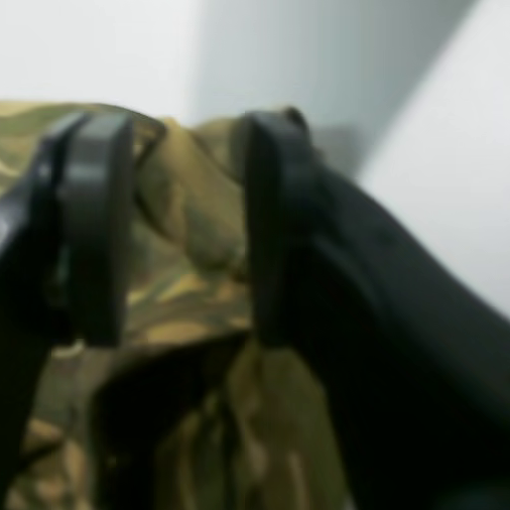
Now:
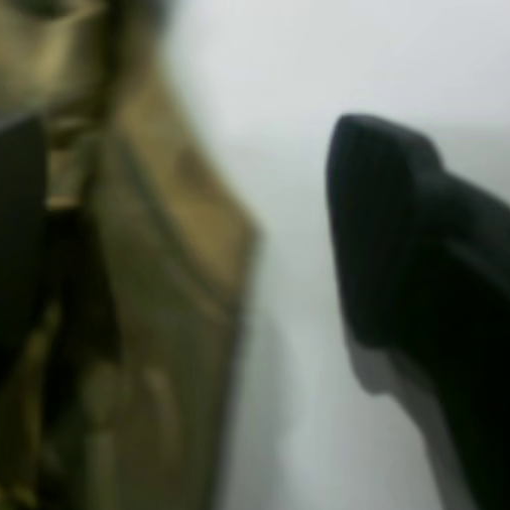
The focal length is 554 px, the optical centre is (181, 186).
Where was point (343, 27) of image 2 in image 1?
[460, 243]
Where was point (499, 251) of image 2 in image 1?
on the gripper
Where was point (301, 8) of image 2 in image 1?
[432, 224]
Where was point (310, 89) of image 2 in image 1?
hidden
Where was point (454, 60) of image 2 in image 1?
out of view
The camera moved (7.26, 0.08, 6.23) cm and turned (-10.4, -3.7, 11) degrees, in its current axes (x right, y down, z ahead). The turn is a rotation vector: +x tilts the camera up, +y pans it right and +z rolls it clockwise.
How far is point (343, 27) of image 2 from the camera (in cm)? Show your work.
Match in image 1: (460, 243)
Lens distortion: small
Corrected for the turn = (460, 243) rotated by (10.4, 3.7, -11) degrees = (505, 83)
Disparity in x = 505 - 343 = 162 px
Pixels from centre = 505 - 181 = 324 px
Depth = (focal length * move right - pixels from centre * move ahead) / disparity = (554 * 7.26 - 324 * 6.23) / 162 = (4022.04 - 2018.52) / 162 = 2003.52 / 162 = 12.4 cm
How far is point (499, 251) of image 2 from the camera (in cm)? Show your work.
Match in image 1: it moves with the camera, so can't triangulate
Depth ~ 6.7 cm
